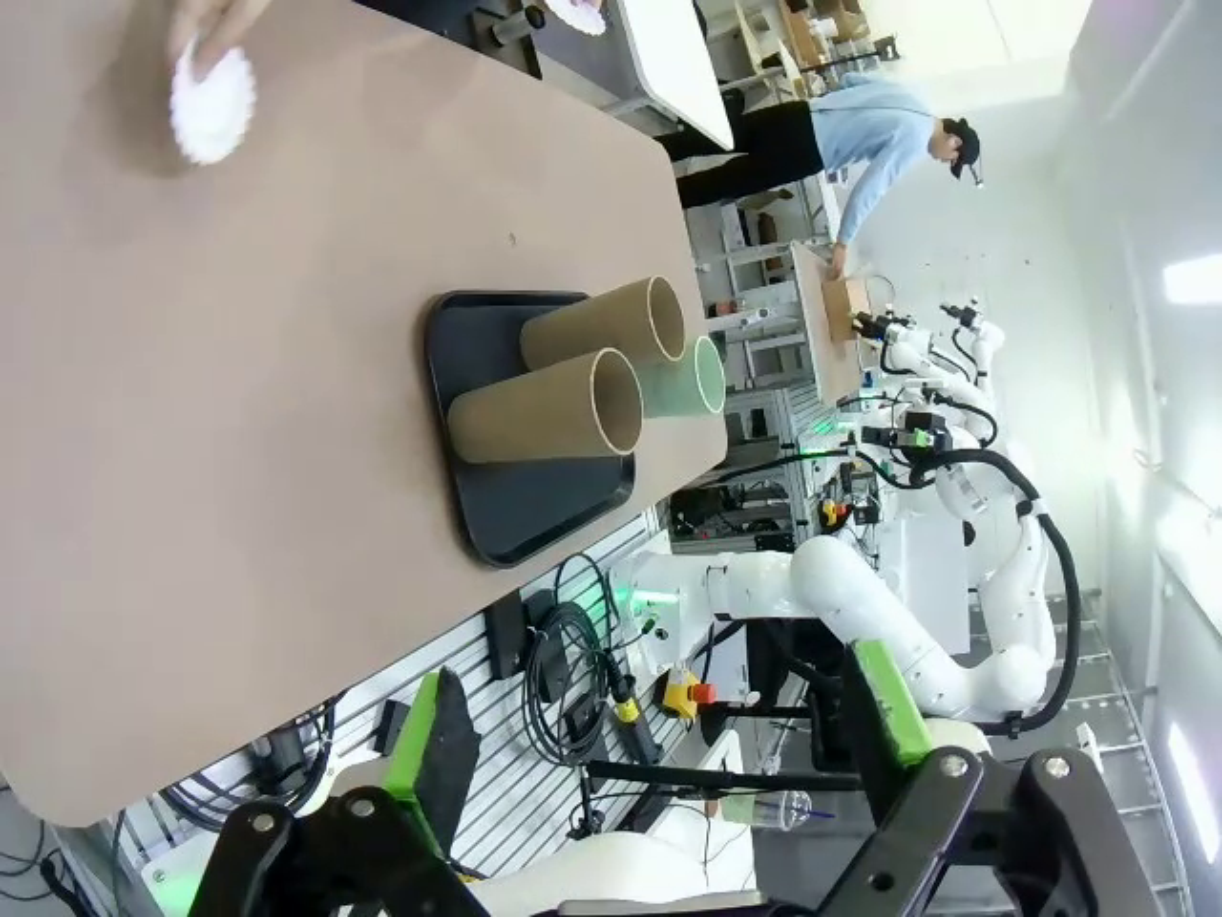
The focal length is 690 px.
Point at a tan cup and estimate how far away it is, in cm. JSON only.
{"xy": [575, 409], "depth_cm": 52.5}
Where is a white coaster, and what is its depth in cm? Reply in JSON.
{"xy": [210, 113], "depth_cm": 36.6}
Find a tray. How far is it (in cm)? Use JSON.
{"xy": [520, 507], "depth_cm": 69.0}
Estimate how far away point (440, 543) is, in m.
0.585
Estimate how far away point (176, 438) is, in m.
0.381
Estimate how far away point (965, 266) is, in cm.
441.6
